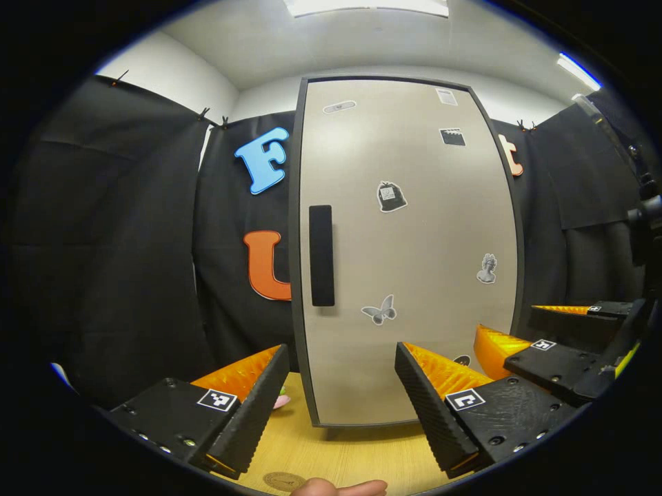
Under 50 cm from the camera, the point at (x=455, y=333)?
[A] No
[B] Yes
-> [B]
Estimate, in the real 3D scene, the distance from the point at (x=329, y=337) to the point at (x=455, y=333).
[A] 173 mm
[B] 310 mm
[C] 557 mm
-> [A]
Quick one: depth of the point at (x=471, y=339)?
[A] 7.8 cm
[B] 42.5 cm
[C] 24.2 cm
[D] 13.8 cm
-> [C]
